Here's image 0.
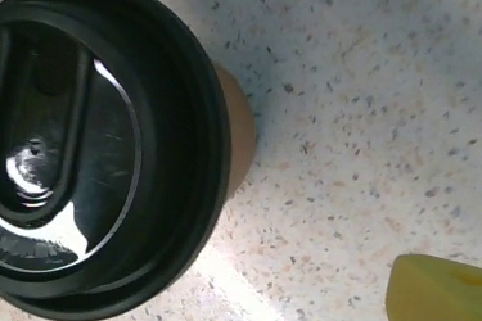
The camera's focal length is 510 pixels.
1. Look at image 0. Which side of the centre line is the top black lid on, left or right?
Left
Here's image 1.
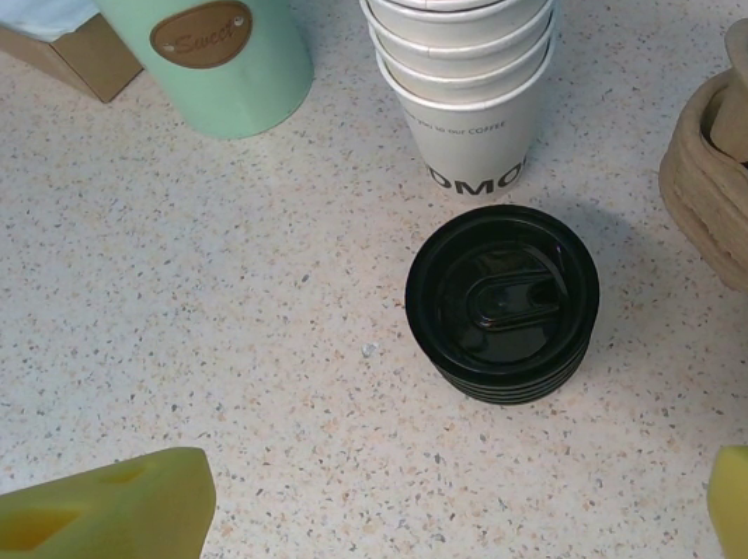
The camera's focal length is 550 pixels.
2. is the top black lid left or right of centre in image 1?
Right
